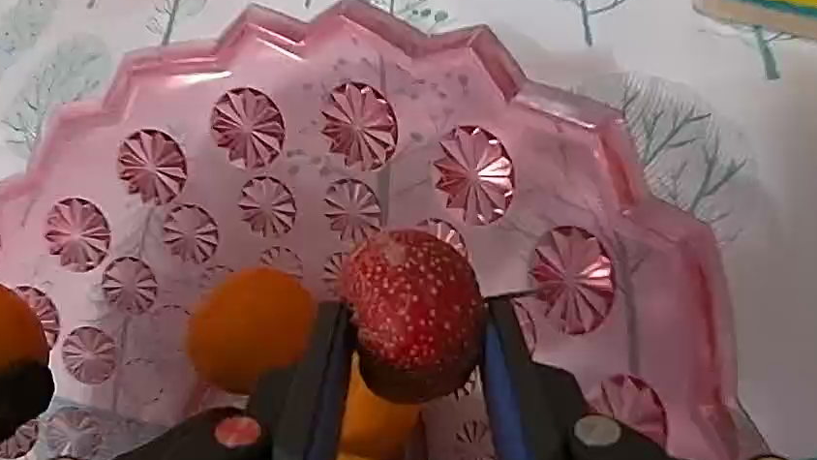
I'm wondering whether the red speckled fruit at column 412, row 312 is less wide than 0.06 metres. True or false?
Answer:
true
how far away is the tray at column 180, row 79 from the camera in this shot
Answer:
0.201 metres
